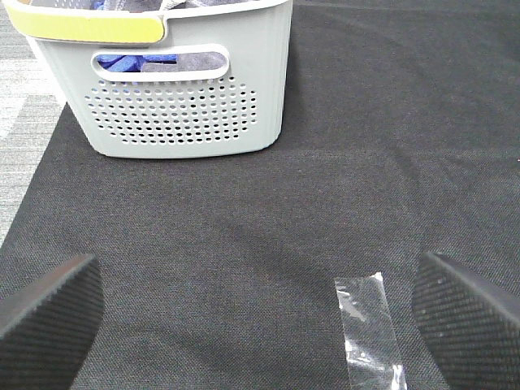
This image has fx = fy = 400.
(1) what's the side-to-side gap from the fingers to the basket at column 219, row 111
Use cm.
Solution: 3.5 centimeters to the left
